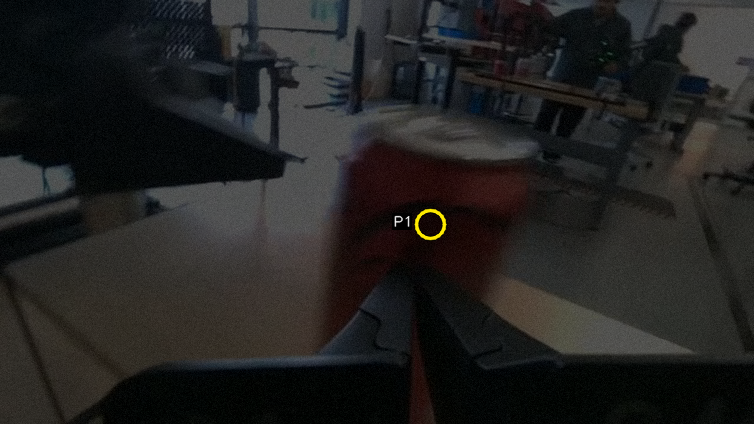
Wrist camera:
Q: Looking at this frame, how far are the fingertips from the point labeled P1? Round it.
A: Approximately 2 centimeters.
